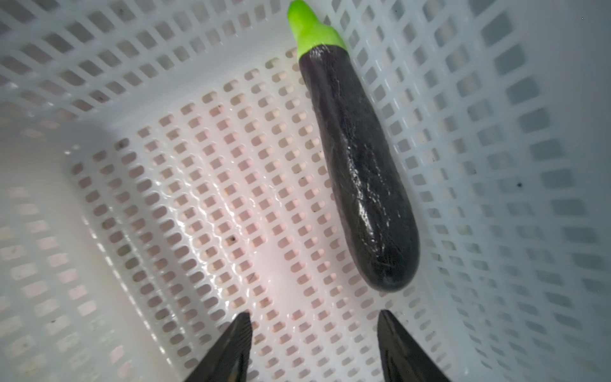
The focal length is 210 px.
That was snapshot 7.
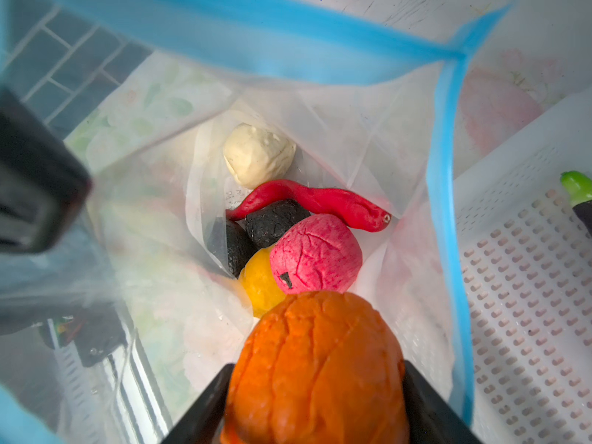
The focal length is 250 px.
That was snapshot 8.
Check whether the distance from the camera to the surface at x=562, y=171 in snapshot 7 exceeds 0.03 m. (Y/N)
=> Y
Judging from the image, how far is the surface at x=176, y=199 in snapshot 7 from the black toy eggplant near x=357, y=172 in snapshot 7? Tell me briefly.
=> 0.125 m
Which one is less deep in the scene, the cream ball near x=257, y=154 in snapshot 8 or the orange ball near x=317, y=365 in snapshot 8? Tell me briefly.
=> The orange ball is closer to the camera.
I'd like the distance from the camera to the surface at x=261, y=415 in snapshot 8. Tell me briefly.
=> The surface at x=261, y=415 in snapshot 8 sits about 0.064 m away.
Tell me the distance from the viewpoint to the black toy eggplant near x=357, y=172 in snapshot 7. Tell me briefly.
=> Around 0.120 m.
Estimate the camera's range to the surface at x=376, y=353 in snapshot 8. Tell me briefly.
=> Somewhere near 0.073 m.
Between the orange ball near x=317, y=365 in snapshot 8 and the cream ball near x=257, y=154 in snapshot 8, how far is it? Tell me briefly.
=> My estimate is 0.235 m.
